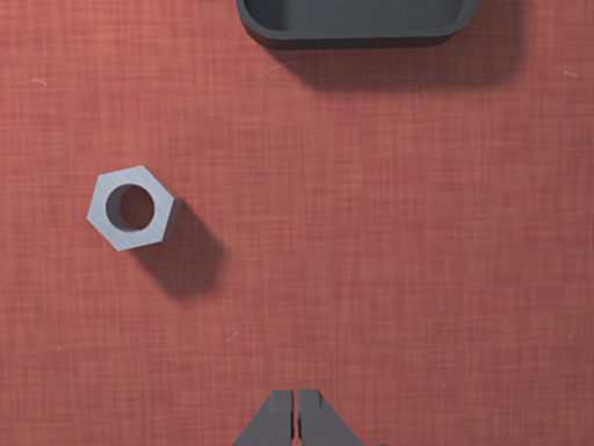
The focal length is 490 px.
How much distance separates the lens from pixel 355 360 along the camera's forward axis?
0.27 metres

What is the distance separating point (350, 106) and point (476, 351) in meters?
0.15

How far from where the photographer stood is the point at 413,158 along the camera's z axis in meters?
0.27

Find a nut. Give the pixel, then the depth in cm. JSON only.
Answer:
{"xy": [113, 217], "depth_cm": 25.2}

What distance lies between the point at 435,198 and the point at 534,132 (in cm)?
6.3

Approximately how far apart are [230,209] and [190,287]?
0.05m

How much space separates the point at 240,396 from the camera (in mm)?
273

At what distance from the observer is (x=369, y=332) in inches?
10.69

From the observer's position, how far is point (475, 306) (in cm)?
27.1

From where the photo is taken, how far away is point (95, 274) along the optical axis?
10.51 inches

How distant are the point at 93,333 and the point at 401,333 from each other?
170 mm

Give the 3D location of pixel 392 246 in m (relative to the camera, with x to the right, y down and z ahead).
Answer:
(0.052, 0.013, 0.268)

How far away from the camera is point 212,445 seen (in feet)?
0.90

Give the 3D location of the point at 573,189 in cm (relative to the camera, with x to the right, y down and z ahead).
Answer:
(15.1, -1.8, 26.8)

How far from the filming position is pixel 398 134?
0.867ft
